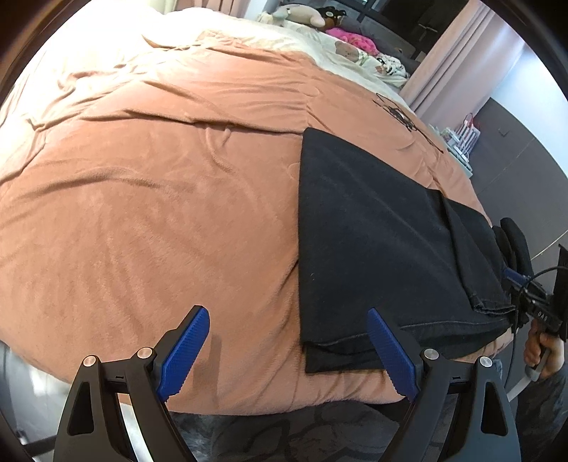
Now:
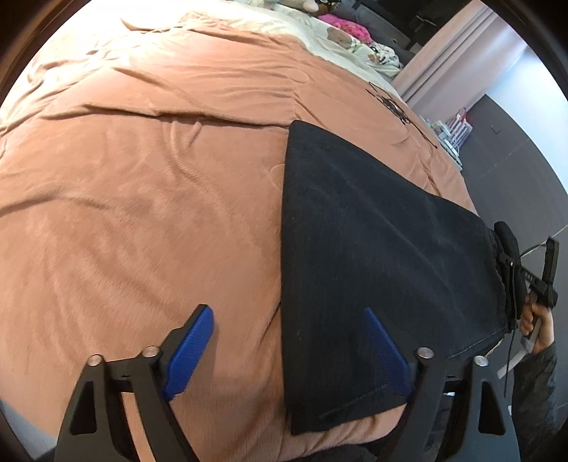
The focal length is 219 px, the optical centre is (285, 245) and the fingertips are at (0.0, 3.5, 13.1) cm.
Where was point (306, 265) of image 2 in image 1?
[317, 231]
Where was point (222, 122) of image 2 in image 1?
[247, 129]
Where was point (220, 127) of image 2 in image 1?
[246, 133]
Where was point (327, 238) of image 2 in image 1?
[334, 214]
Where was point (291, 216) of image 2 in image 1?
[306, 198]
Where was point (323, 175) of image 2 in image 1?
[330, 169]
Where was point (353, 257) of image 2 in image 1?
[358, 231]
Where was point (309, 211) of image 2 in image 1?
[320, 195]
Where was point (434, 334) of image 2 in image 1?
[437, 306]
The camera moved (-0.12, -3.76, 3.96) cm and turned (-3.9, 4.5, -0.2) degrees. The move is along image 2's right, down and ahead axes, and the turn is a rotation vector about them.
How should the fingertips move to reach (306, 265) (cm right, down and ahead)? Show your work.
Same point in image 1: (317, 231)
Lens distortion: small
With the camera's turn undone = (317, 231) rotated by (3.9, -4.5, 0.2) degrees = (300, 216)
Parallax in y = 216 - 265 = -49 px
Pixels from centre = 216 - 245 = -29 px
Depth = (focal length * move down - pixels from centre * move ahead) / parallax = (219 * (-3.76) - (-29) * 3.96) / (-49) = (-823.44 - (-114.84)) / (-49) = -708.6 / (-49) = 14.5 cm
Right of the camera = (x - centre x) * depth / focal length = (306 - 285) * 14.5 / 219 = 1.4 cm
Down from the camera = (y - centre y) * depth / focal length = (265 - 245) * 14.5 / 219 = 1.3 cm
Offset = (right, down, depth) - fingertips = (1.4, 1.3, 14.5) - (0.0, 3.5, 13.1) = (1.4, -2.2, 1.4) cm
Between the fingers? no
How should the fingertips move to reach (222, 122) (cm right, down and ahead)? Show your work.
Same point in image 1: (247, 129)
Lens distortion: too large to triangulate
Depth ~ 20.5 cm
Right of the camera ~ -6.9 cm
Down from the camera ~ -13.5 cm
Offset = (right, down, depth) - fingertips = (-6.9, -13.5, 20.5) - (0.0, 3.5, 13.1) = (-6.9, -17.0, 7.4) cm
Between the fingers? no
